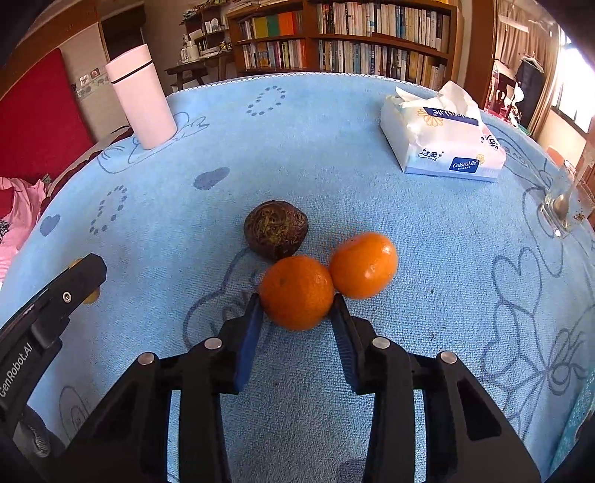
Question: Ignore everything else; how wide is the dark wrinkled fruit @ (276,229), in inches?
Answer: Best guess: 1.5 inches.

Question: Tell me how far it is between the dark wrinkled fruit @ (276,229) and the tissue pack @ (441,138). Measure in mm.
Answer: ~162 millimetres

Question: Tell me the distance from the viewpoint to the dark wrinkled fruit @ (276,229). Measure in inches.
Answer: About 5.3 inches from the camera.

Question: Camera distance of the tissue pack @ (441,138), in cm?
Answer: 15.3 centimetres from the camera.

